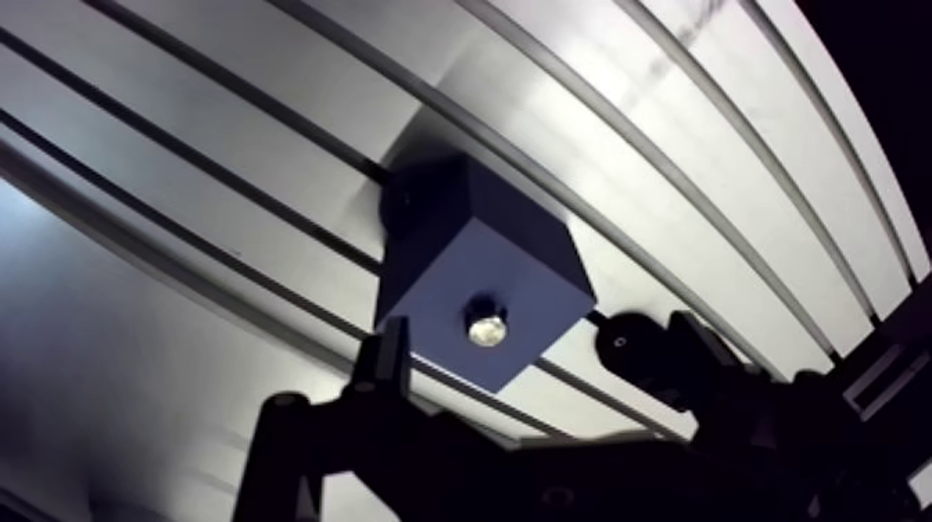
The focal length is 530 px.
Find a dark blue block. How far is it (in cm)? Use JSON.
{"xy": [477, 245], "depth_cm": 21.8}
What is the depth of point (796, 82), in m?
0.241
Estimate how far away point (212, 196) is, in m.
0.278
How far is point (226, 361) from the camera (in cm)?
33.3
